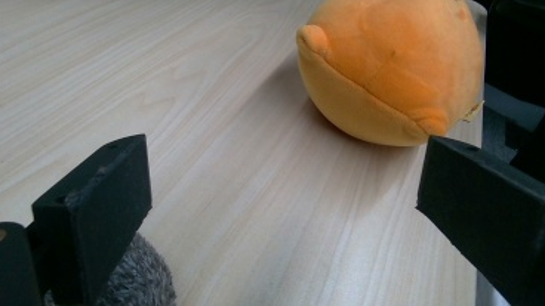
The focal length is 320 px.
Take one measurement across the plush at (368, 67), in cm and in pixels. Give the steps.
Real size ~ 12.2 cm
Endpoints: (302, 79), (482, 49)
Size in pixels = sqrt((482 - 302)**2 + (79 - 49)**2) = 182 px
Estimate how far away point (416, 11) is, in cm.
19.4
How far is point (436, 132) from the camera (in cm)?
18.9
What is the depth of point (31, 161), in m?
0.194
